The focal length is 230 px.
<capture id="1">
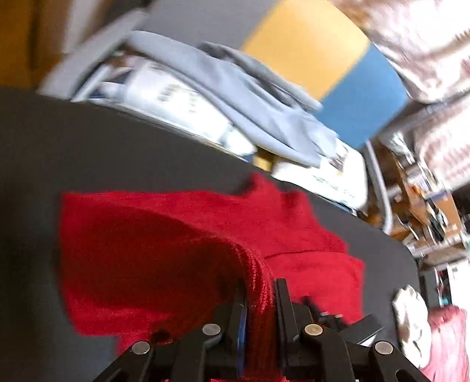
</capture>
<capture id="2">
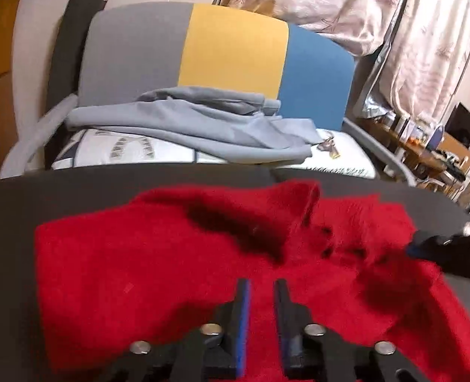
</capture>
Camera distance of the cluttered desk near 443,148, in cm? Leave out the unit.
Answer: 142.2
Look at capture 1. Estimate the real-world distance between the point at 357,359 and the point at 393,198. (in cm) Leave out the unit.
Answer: 154.6
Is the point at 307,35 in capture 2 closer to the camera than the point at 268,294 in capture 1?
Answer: No.
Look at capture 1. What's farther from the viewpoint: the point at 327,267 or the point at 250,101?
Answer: point at 250,101
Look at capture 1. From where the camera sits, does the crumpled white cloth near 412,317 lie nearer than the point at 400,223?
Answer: Yes.
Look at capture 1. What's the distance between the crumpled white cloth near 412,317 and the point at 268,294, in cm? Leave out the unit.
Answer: 82.6
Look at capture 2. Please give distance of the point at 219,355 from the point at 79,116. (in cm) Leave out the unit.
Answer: 73.7
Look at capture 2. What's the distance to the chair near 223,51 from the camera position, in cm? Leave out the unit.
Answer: 71.4
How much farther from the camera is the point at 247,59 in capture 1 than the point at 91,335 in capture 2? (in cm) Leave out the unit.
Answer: 54.6
